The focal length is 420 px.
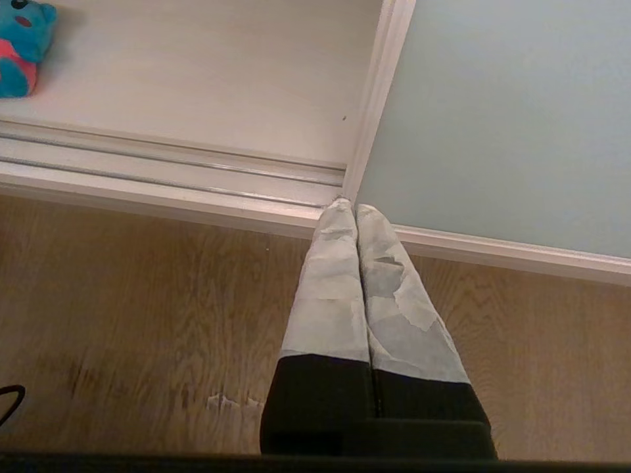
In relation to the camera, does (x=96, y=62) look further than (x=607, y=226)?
Yes

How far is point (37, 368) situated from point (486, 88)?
694mm

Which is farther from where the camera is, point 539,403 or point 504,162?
point 539,403

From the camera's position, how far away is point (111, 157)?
66.4cm

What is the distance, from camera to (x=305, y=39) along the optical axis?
73.1 centimetres

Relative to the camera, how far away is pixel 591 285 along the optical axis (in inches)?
27.38

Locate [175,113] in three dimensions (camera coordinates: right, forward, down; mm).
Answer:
(-226, 681, -198)

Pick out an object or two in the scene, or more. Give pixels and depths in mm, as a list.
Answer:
- wood floor [153, 309]: 657 mm
- sliding wardrobe door [547, 124]: 376 mm

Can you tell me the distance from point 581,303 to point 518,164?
0.377 m

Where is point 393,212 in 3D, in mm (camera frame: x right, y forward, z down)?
(106, 579, -33)

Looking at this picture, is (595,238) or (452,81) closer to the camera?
(452,81)

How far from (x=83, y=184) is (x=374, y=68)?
0.513m

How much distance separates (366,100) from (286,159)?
0.304m

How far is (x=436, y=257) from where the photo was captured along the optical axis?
27.32 inches

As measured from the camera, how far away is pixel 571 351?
66.1 centimetres

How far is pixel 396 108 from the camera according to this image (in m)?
0.378

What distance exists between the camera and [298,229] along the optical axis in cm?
67.9

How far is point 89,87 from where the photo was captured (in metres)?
0.689
